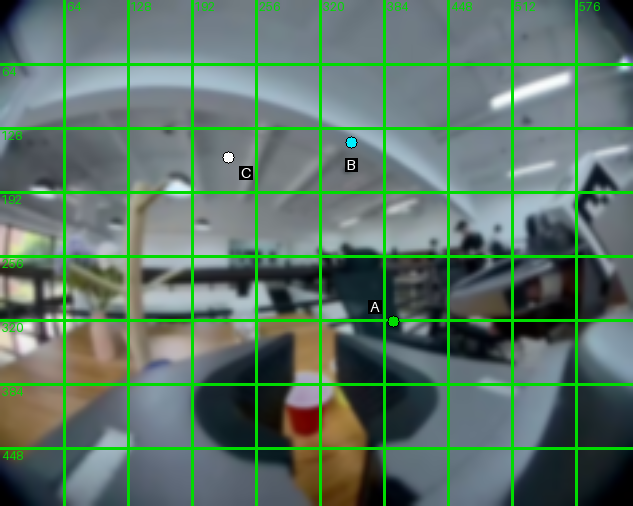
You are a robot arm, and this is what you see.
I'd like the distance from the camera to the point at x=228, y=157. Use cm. approx. 346.4 centimetres
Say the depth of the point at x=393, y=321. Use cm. approx. 101.7 centimetres
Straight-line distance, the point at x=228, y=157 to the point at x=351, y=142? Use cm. approx. 342.1 centimetres
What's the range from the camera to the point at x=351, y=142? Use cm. approx. 140.2 centimetres
